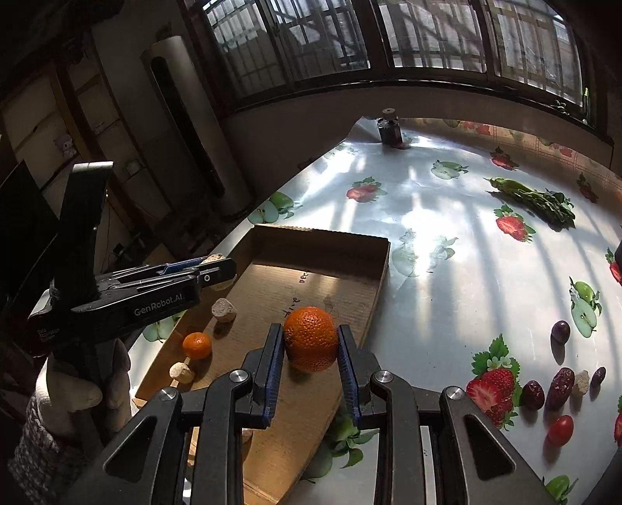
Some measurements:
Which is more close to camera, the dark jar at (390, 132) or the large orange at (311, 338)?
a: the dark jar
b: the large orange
b: the large orange

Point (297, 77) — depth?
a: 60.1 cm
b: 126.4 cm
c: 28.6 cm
b: 126.4 cm

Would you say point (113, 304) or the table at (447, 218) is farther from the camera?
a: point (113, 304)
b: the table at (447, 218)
b: the table at (447, 218)

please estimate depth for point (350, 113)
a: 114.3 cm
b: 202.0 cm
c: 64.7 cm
a: 114.3 cm

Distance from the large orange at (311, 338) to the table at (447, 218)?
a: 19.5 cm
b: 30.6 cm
b: 30.6 cm

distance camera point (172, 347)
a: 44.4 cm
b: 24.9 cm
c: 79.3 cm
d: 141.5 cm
b: 24.9 cm

